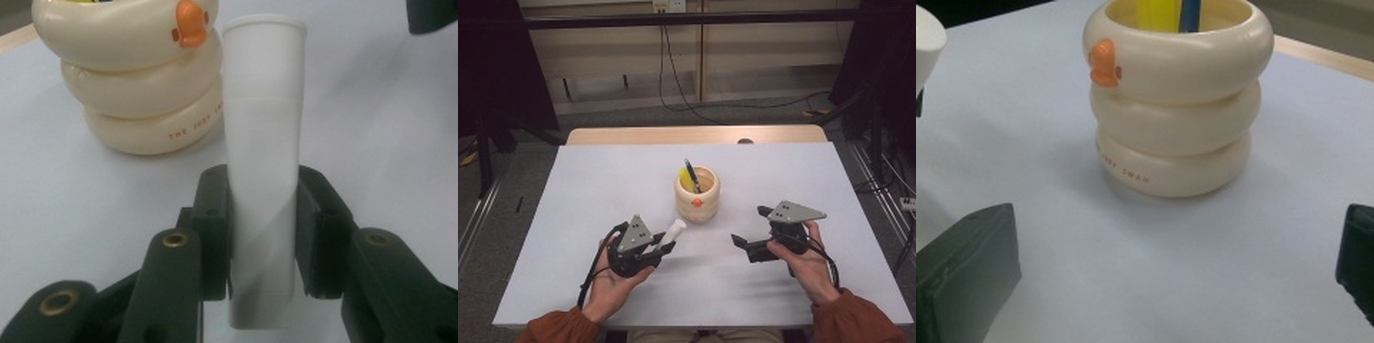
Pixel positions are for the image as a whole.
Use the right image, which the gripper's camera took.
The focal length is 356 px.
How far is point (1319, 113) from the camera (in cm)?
29.1
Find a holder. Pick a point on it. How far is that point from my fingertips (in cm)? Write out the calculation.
Where the fingertips would meet: pixel (1173, 215), depth: about 11.2 cm
Holder: pixel (1175, 98), depth: about 17.0 cm
Ahead = object depth - fingertip depth = 17.0 - 11.2 = 5.8 cm
Right of the fingertips: about 0.6 cm
Down from the fingertips: about -5.3 cm
Total distance = sqrt(ahead^2 + right^2 + down^2) = sqrt(5.8^2 + 0.6^2 + (-5.3)^2) = 7.9 cm
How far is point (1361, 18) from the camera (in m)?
1.203
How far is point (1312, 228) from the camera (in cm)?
20.2
